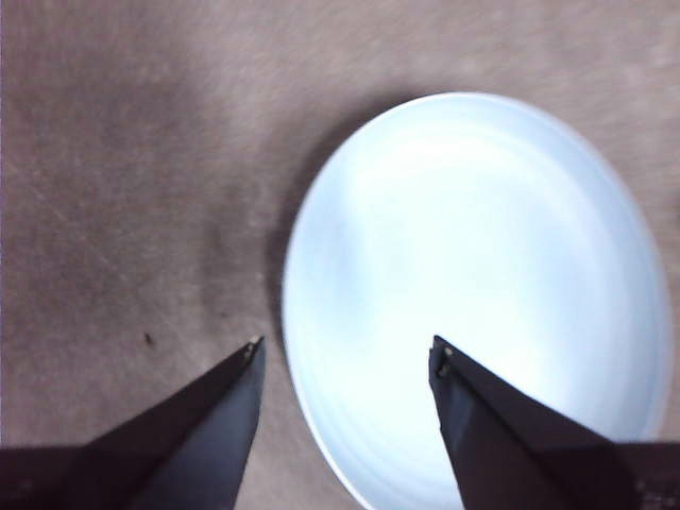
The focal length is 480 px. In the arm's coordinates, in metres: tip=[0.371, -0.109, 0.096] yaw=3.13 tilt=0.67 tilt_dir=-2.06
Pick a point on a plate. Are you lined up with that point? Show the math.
Plate: at (463, 220)
Spot straight below the gripper: (295, 357)
Gap right in the image ≈ 0.087 m
Gap up in the image ≈ 0.067 m
Image right, in the arm's axes = (cos(yaw), sin(yaw)) = (cos(3.13), sin(3.13)) = (-1.000, 0.012)
Image up, in the arm's axes = (-sin(yaw), cos(yaw)) = (-0.012, -1.000)
Move = gap right × image right + gap up × image up = 0.087 × (-1.000, 0.012) + 0.067 × (-0.012, -1.000) = (-0.088, -0.066) m
Goal = tip + move = (0.371, -0.109) + (-0.088, -0.066) = (0.283, -0.175) m
Distance to move = √((-0.088)² + (-0.066)²) = 0.110 m
Lined up (within 0.02 m)? 0.110 ≥ 0.02, so no
